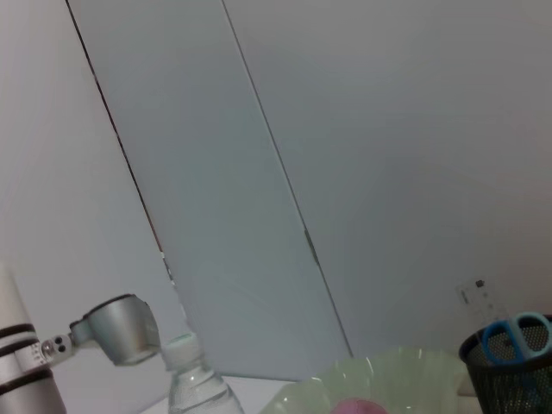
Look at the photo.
### Along the viewing direction, how far away is point (523, 201)?
44.2 cm

### Along the viewing direction, how far away is point (102, 225)?
91.3 cm

### Along the viewing direction, how far away is point (258, 183)?
69.4 cm

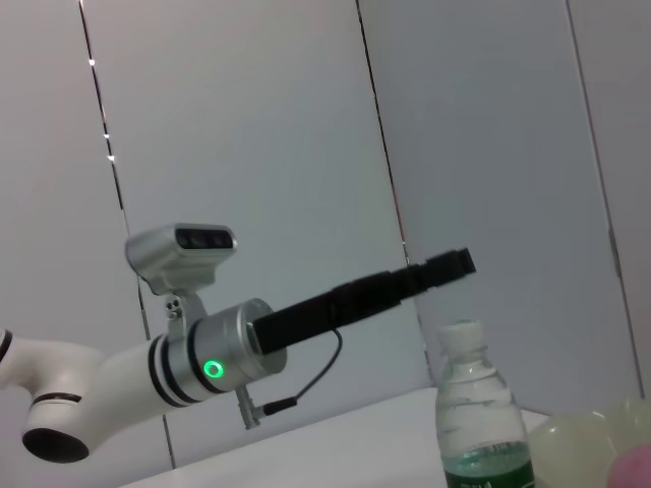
### Along the viewing direction, how far away is the pale green fruit plate near (575, 442)?
54.7 cm

### Along the viewing direction, how far away is point (186, 339)?
47.2 cm

### Along the viewing direction, how far away is the pink peach near (636, 473)?
45.7 cm

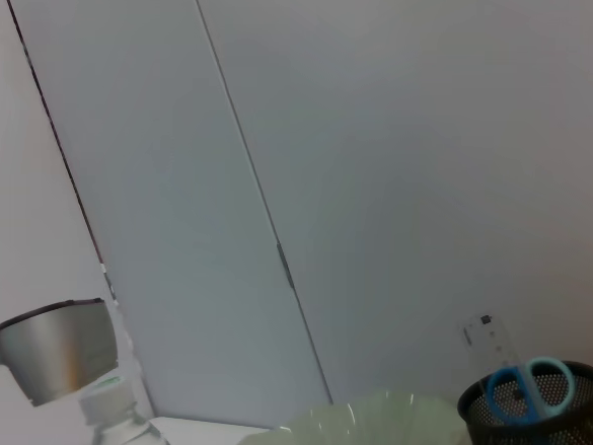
### Along the viewing direction, how far away is point (30, 174)?
87.5 cm

### Along the viewing direction, how far away is point (396, 13)?
45.1 cm

### Along the viewing direction, how far away is point (446, 437)?
48.4 cm

